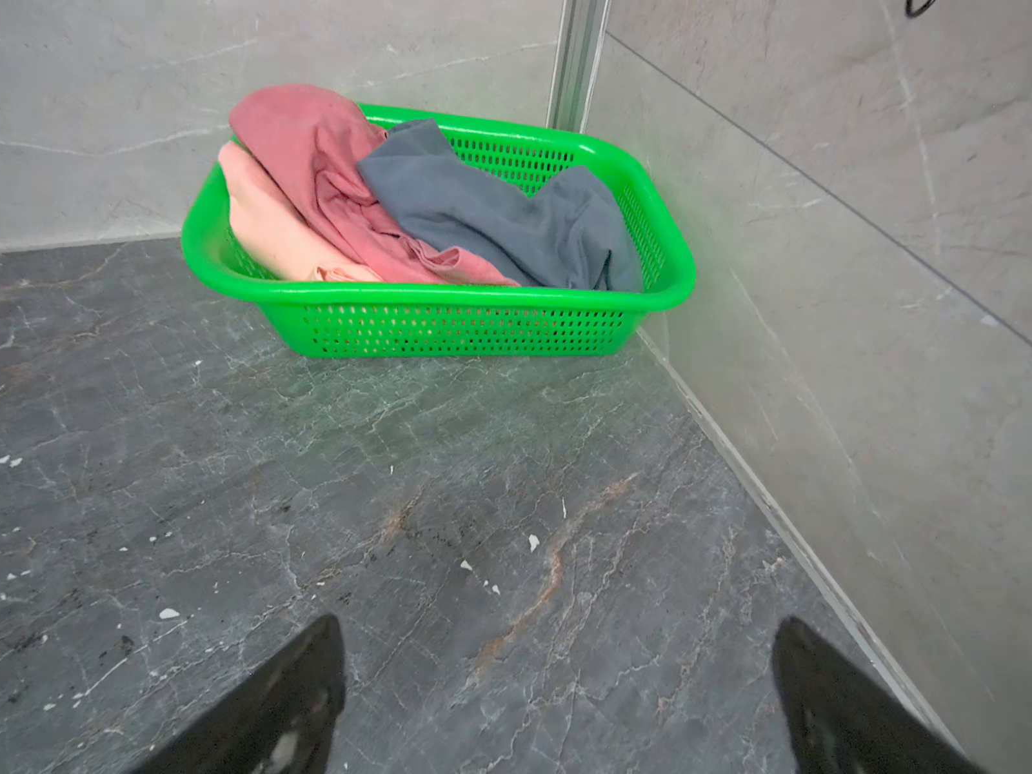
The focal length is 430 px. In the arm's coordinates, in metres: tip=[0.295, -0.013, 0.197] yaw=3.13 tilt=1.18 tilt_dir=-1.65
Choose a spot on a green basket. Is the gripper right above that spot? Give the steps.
Green basket: at (333, 318)
Spot straight below the gripper: (494, 723)
Gap right in the image ≈ -0.138 m
Gap up in the image ≈ 0.213 m
Image right, in the arm's axes = (cos(yaw), sin(yaw)) = (cos(3.13), sin(3.13)) = (-1.000, 0.012)
Image up, in the arm's axes = (-sin(yaw), cos(yaw)) = (-0.012, -1.000)
Move = gap right · image right + gap up · image up = -0.138 · (-1.000, 0.012) + 0.213 · (-0.012, -1.000) = (0.135, -0.215) m
Goal = tip + move = (0.295, -0.013) + (0.135, -0.215) = (0.430, -0.228) m
Length of the move = √(0.135² + (-0.215)²) = 0.254 m
Lined up (within 0.02 m)? 0.254 ≥ 0.02, so no
